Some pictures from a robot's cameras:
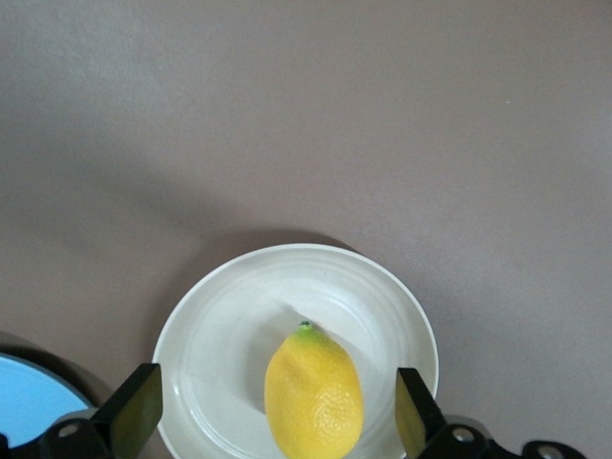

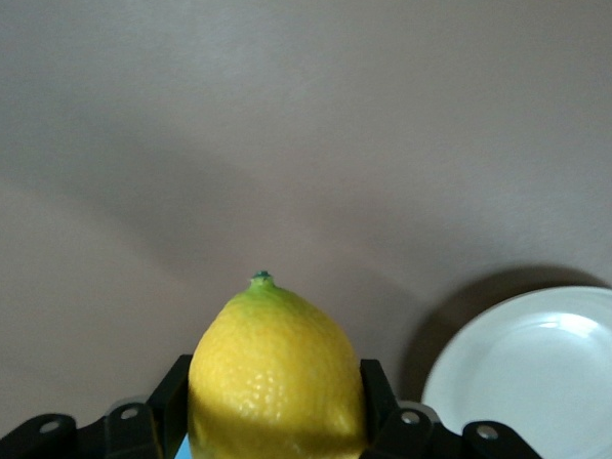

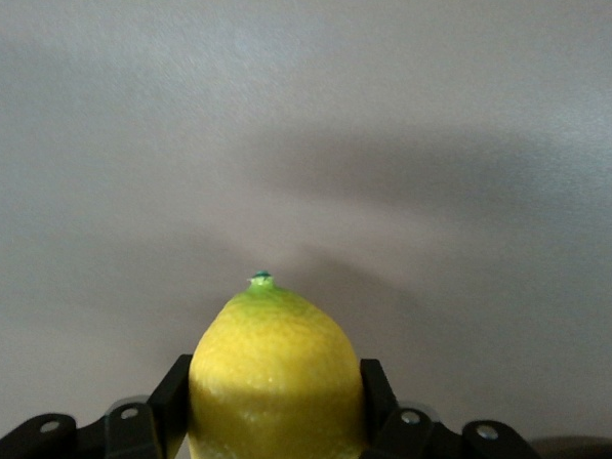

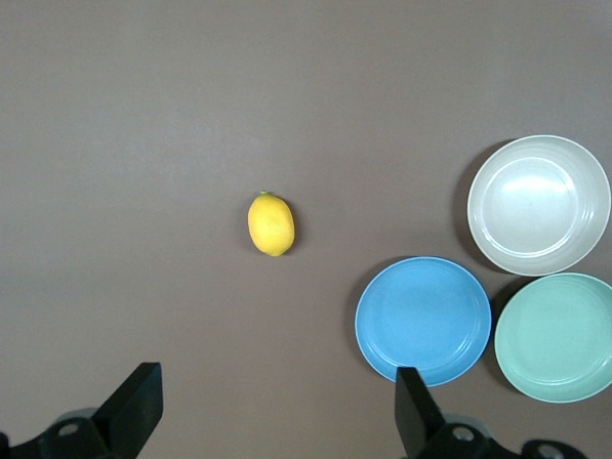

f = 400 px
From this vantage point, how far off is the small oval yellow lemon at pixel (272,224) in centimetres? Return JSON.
{"result_cm": 52.9}
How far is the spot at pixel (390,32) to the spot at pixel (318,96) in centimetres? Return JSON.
{"result_cm": 13.4}
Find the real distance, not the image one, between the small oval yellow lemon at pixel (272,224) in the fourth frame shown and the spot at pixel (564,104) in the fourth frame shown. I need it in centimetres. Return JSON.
{"result_cm": 44.6}
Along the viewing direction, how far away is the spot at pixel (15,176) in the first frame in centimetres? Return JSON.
{"result_cm": 25.2}
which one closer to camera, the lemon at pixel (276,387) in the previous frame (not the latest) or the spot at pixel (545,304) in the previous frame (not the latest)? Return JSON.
{"result": "lemon at pixel (276,387) in the previous frame (not the latest)"}
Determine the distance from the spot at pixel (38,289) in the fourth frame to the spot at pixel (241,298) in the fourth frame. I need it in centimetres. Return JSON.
{"result_cm": 32.3}
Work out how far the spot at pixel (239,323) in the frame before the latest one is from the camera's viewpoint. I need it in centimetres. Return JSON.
{"result_cm": 13.6}
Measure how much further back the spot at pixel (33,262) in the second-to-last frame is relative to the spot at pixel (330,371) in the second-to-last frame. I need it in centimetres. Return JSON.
{"result_cm": 8.3}
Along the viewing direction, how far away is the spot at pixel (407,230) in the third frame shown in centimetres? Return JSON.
{"result_cm": 19.4}
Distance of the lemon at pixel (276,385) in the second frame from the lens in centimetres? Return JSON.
{"result_cm": 12.2}
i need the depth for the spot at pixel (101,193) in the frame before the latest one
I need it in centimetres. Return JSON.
{"result_cm": 19.9}
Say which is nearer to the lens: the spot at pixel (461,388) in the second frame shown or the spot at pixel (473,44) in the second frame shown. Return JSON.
{"result": "spot at pixel (473,44) in the second frame shown"}
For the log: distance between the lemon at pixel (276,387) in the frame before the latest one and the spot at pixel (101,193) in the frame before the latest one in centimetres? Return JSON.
{"result_cm": 13.9}
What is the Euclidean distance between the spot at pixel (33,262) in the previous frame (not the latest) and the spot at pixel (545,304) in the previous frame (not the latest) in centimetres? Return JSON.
{"result_cm": 26.8}
